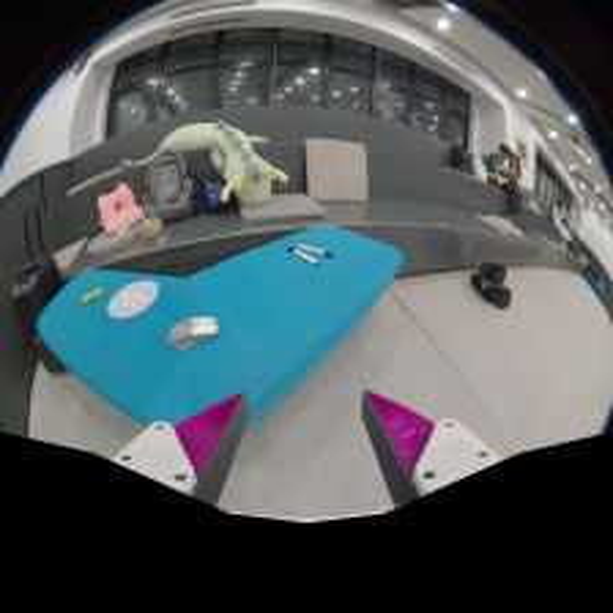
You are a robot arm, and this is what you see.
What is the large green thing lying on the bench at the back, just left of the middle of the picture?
A plush dragon toy
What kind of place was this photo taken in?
It is an indoor seating area with tiered grey benches and large dark windows.
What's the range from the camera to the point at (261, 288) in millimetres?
approximately 684 mm
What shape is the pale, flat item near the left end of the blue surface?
Round, like a disc
